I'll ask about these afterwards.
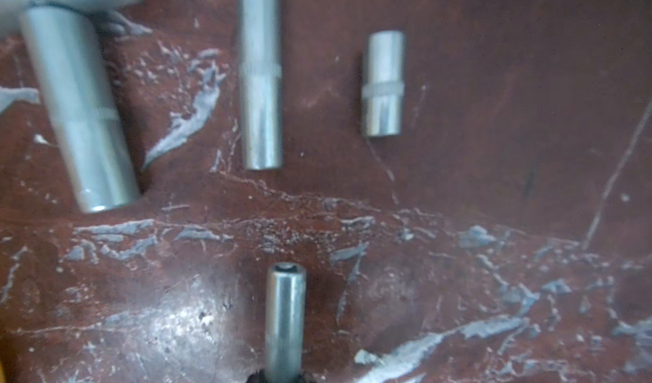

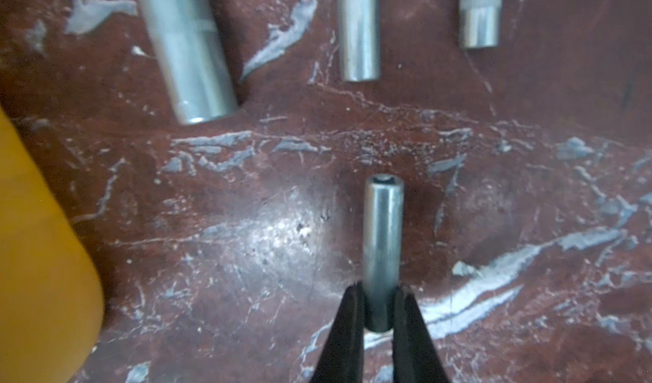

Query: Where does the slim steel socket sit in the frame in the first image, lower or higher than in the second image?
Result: lower
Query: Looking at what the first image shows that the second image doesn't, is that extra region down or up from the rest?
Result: up
